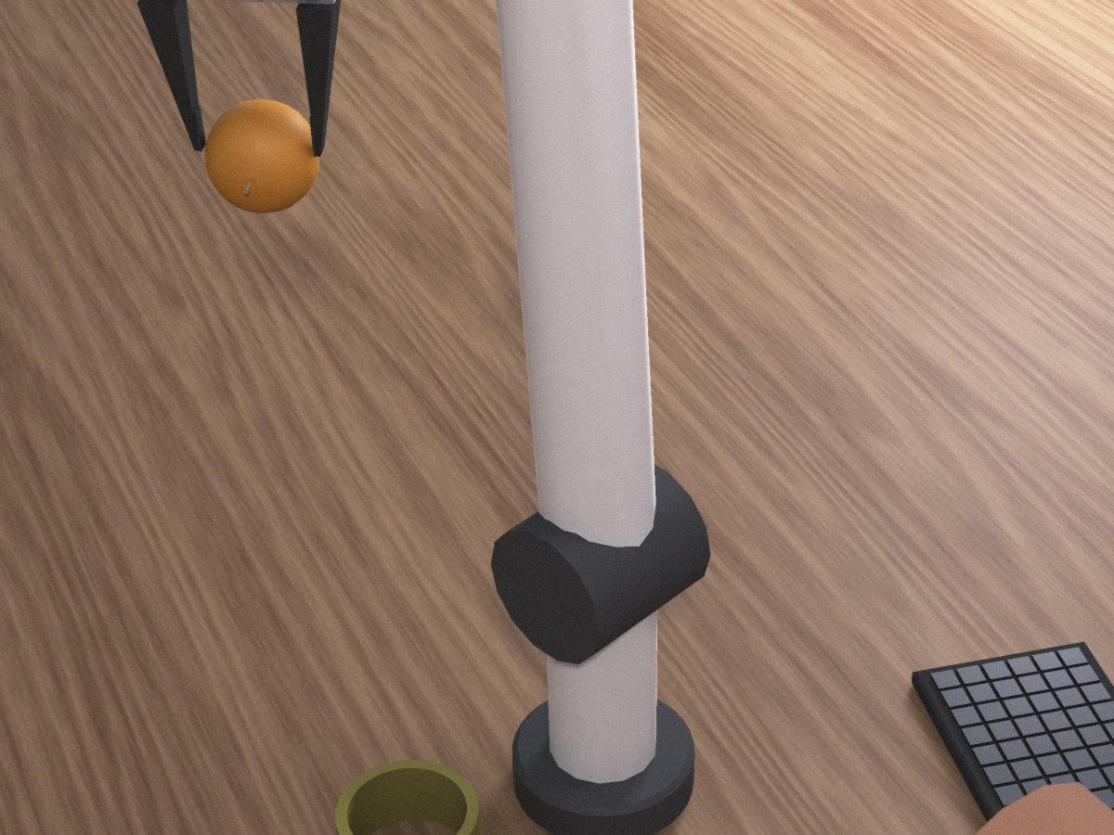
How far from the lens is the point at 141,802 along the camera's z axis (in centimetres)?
138.8

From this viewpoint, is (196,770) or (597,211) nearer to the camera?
(597,211)

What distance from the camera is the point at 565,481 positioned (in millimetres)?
1212

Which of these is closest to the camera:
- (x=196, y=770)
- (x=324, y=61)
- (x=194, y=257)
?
(x=324, y=61)

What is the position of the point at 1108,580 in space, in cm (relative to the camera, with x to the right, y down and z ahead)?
(41.4, 12.2, 155.3)

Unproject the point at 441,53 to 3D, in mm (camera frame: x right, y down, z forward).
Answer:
(-129, -408, 2314)

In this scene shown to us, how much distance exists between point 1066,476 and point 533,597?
0.583 metres

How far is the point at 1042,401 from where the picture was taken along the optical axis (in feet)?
5.719

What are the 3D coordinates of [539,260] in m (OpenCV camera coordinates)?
(-0.009, -0.086, 1.135)

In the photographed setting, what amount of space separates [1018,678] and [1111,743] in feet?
0.264

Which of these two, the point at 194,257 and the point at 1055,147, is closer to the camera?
the point at 194,257

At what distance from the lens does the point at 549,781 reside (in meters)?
1.347

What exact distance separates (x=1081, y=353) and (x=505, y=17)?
35.10 inches

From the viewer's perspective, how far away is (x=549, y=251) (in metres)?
1.128

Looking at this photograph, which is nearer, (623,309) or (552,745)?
(623,309)

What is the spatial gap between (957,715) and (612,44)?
1.907ft

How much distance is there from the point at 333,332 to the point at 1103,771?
2.636ft

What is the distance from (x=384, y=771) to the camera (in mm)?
1340

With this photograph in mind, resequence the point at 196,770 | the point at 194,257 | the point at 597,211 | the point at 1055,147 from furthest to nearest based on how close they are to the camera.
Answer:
the point at 1055,147
the point at 194,257
the point at 196,770
the point at 597,211

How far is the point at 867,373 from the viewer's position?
1.782m

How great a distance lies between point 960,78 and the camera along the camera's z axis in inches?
88.03

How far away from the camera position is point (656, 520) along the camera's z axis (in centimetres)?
125.4

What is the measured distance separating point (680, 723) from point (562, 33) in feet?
1.733
